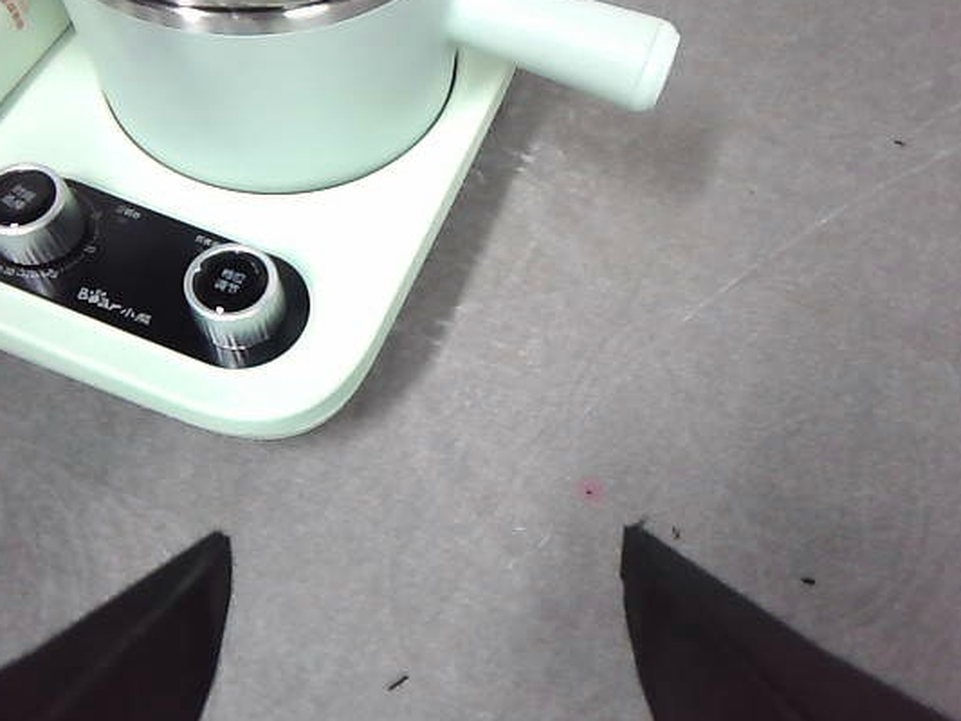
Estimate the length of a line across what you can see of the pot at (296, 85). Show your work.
Physical size: about 20.6 cm
Opposite edges: (92, 62), (671, 62)
Size in pixels = 671 - 92 = 579 px
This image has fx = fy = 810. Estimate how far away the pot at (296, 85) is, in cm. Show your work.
Depth = focal length * physical size / size in pixels = 810 * 20.6 / 579 = 28.8 cm
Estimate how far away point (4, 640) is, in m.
0.298
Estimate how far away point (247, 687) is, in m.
0.295
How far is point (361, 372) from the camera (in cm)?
30.4
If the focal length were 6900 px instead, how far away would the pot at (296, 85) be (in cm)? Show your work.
Depth = focal length * physical size / size in pixels = 6900 * 20.6 / 579 = 245.5 cm
